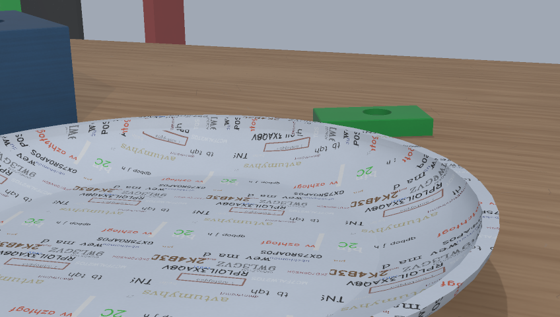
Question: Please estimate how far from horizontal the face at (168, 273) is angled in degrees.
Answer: 0 degrees.

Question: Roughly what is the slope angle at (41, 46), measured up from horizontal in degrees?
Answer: 90 degrees.

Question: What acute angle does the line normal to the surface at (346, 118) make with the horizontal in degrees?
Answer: 88 degrees.

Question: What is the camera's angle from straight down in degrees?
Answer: 73 degrees.

